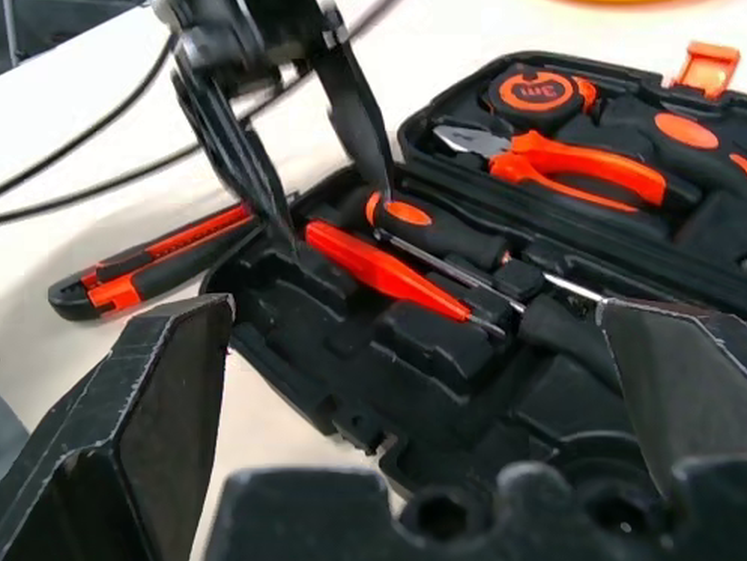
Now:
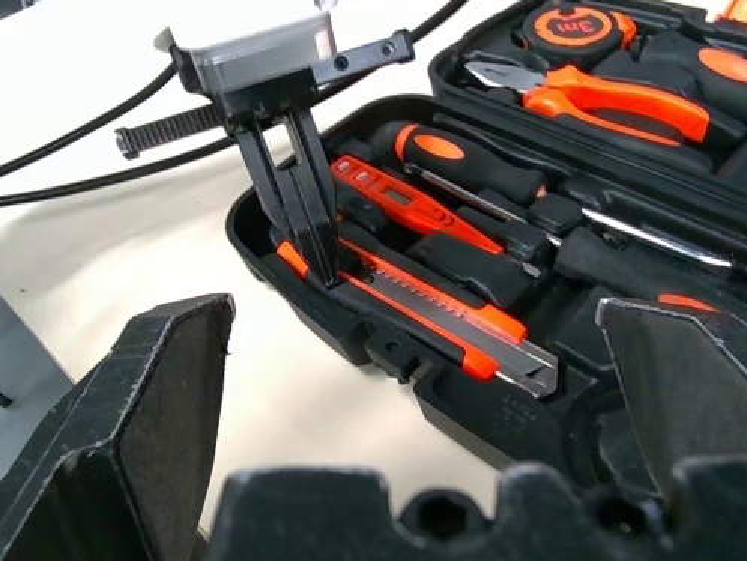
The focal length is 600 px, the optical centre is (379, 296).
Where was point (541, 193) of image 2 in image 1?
[506, 259]
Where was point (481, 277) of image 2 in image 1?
[447, 346]
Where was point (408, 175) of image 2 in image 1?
[377, 240]
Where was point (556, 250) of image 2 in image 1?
[520, 317]
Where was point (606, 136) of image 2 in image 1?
[567, 201]
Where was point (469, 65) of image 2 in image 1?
[437, 130]
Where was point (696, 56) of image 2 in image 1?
[653, 121]
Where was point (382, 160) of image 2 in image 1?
[352, 225]
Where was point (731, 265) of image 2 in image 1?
hidden
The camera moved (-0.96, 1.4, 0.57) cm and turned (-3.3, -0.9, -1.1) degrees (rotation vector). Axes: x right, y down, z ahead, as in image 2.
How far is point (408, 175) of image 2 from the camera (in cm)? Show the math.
Match in image 1: (377, 240)
Lens distortion: small
With the camera's turn undone = (377, 240) rotated by (3.3, 0.9, 1.1) degrees = (388, 205)
Shift in y = 205 − 175 = 30 px
Pixels from centre = 205 − 296 = -91 px
Depth = (focal length × move down − pixels from centre × move ahead) / shift = (600 × 1.4 − (-91) × 0.57) / 30 = (840 − (-51.87)) / 30 = 891.87 / 30 = 29.7 cm
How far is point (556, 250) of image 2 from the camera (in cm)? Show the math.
Match in image 1: (520, 317)
Lens distortion: small
With the camera's turn undone = (520, 317) rotated by (3.3, 0.9, 1.1) degrees = (530, 285)
Shift in y = 285 − 250 = 35 px
Pixels from centre = 285 − 296 = -11 px
Depth = (focal length × move down − pixels from centre × move ahead) / shift = (600 × 1.4 − (-11) × 0.57) / 35 = (840 − (-6.27)) / 35 = 846.27 / 35 = 24.2 cm
